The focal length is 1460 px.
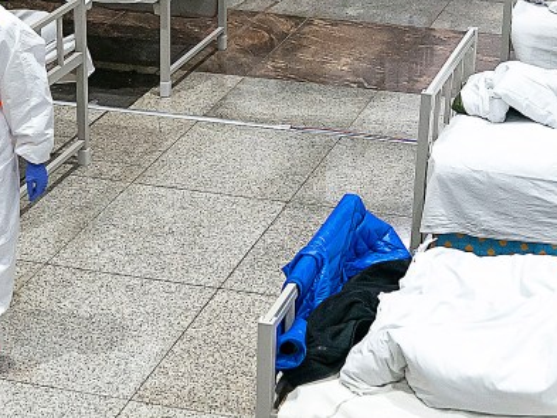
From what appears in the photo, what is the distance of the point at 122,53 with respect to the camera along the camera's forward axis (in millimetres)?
7969

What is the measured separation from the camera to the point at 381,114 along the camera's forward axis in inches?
283

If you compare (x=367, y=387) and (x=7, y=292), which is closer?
(x=367, y=387)

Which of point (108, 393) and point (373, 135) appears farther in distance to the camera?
point (373, 135)

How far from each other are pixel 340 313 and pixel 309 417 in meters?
0.43

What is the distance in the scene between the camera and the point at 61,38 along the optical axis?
644 centimetres

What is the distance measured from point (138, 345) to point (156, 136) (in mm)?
1999

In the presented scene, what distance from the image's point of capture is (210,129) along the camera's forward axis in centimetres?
699

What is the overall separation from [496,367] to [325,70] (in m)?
4.24

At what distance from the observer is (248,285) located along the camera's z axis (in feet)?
18.0

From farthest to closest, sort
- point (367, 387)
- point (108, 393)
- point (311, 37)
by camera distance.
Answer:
point (311, 37)
point (108, 393)
point (367, 387)

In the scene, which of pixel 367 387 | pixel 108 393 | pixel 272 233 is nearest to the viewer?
pixel 367 387

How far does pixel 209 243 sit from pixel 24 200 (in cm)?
94

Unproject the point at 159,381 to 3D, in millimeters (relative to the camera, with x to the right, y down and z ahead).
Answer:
(-393, 570, 4872)

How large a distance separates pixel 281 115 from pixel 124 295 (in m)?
2.00

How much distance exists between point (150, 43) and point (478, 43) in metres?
1.84

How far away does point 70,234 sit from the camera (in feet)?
19.4

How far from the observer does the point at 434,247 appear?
4.91m

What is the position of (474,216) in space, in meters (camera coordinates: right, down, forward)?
(0.68, 0.02, 5.07)

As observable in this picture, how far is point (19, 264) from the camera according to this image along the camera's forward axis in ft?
18.5

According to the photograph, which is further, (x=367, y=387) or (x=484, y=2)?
(x=484, y=2)

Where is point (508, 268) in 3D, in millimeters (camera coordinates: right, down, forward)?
(693, 179, 4388)

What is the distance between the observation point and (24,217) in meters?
6.08
